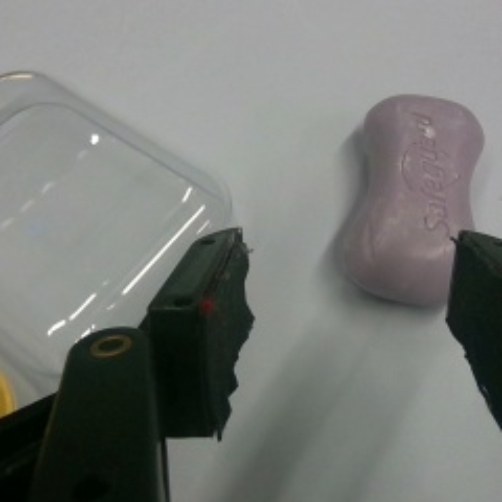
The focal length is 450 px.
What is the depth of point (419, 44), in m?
0.246
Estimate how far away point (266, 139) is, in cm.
21.3
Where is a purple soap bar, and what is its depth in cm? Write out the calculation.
Position in the image: (423, 132)
Edge pixels: (369, 191), (469, 209)
Size in the image = sqrt((469 - 369)^2 + (209 - 191)^2) = 102 px
Real size ≈ 3.7 cm
Distance from the camera = focal length * real size / size in the image = 450 * 3.7 / 102 = 16.3 cm
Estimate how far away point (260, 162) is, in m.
0.207
